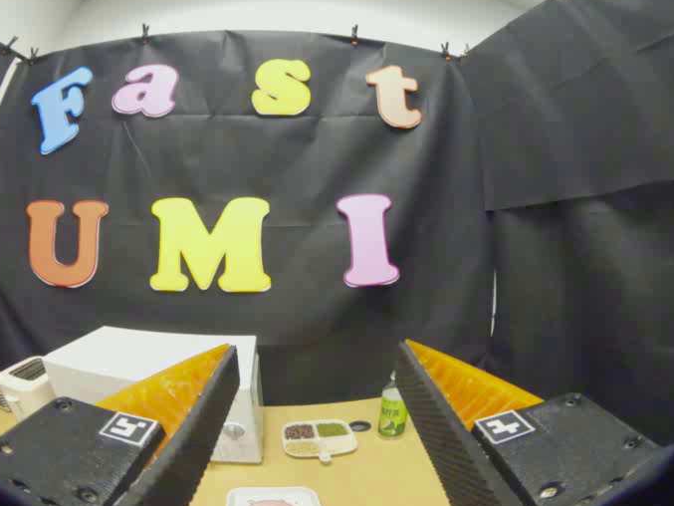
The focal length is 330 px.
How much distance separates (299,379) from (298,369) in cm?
4.3

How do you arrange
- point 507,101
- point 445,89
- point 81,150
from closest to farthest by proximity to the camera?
point 81,150
point 507,101
point 445,89

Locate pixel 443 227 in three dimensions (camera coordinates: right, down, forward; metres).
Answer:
(0.354, -0.089, 1.014)

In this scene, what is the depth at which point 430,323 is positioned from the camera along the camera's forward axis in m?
1.001

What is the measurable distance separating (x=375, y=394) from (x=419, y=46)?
63.42 inches

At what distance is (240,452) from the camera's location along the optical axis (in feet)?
1.576

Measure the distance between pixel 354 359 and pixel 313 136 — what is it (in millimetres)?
805

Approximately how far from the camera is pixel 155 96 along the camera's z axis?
77.3 cm

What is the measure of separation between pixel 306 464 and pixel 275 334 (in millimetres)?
463

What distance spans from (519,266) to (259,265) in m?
0.815

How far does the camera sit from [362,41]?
3.293 feet

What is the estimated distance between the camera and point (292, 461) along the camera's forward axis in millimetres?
529

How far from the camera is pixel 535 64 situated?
71.7 cm

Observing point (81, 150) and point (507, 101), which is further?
point (507, 101)

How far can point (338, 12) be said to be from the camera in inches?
40.95

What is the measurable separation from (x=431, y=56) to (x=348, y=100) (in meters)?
0.500

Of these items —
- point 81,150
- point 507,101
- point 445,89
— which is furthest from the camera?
point 445,89

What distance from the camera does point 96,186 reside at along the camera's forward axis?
0.723m

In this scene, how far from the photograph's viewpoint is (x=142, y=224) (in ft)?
2.624

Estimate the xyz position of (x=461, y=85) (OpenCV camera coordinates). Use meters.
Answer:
(0.523, -0.741, 1.049)

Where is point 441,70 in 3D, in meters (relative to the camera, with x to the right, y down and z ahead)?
(0.450, -0.820, 1.050)
